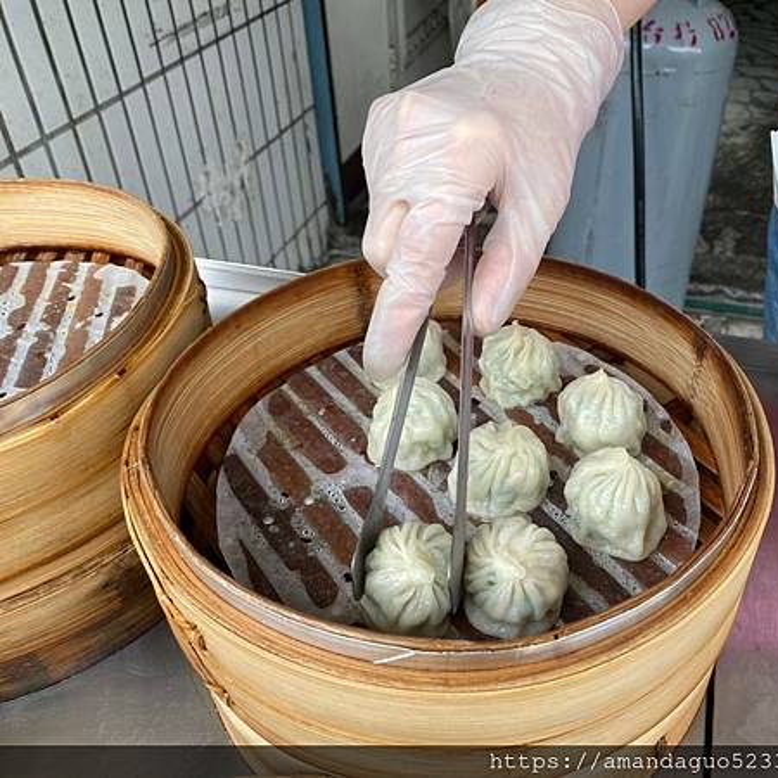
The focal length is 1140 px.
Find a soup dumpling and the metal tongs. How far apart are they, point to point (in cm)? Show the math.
Soup dumpling: pixel (514, 578), depth ≈ 54.5 cm
Metal tongs: pixel (396, 433), depth ≈ 52.9 cm
Gap across the image ≈ 8.9 cm
Depth gap = 54.5 − 52.9 = 1.6 cm
Total distance = √(gap across the image² + depth gap²) = √(8.9² + 1.6²) = 9.0 cm
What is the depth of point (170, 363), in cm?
57.4
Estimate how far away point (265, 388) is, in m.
0.640
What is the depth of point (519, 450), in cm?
60.8
